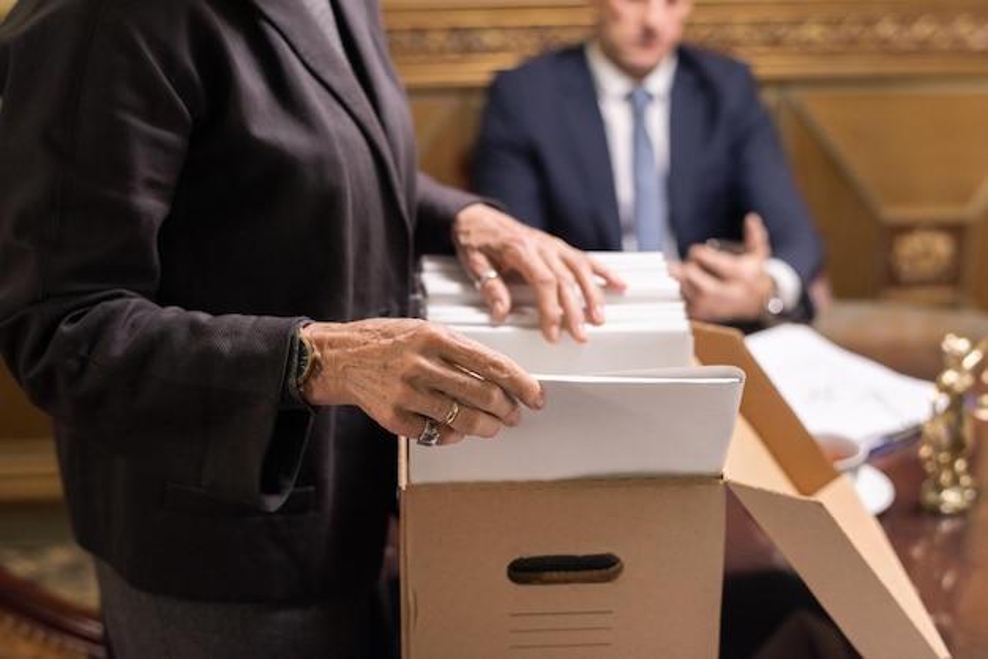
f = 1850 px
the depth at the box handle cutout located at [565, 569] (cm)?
about 151.8cm
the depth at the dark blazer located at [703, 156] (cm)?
about 303.4cm
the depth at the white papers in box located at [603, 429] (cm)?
about 142.6cm
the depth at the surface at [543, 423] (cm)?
about 142.3cm
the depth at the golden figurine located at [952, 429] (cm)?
about 184.8cm
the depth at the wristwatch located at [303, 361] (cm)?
about 143.7cm
